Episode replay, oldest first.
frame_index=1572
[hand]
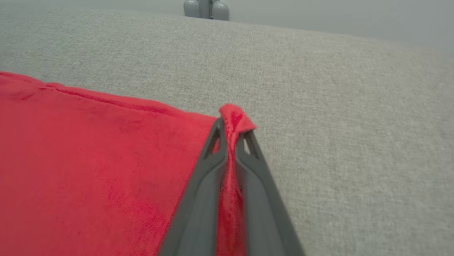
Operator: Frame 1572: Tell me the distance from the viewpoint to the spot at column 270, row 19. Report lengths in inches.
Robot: 19.8 inches.
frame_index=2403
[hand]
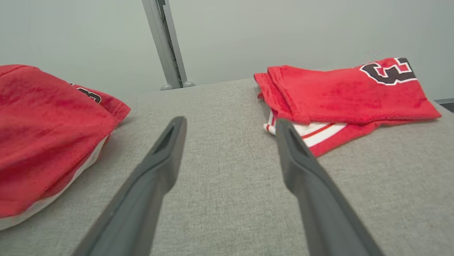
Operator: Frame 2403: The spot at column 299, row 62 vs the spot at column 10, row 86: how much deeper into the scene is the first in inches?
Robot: 18.4 inches.
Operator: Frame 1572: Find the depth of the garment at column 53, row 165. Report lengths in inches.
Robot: 5.4 inches.
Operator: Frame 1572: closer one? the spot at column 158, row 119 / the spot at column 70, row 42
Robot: The spot at column 158, row 119.
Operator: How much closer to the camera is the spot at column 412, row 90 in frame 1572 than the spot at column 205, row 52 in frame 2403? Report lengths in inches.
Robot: 17.8 inches.
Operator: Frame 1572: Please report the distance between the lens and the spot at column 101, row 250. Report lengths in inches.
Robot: 4.4 inches.
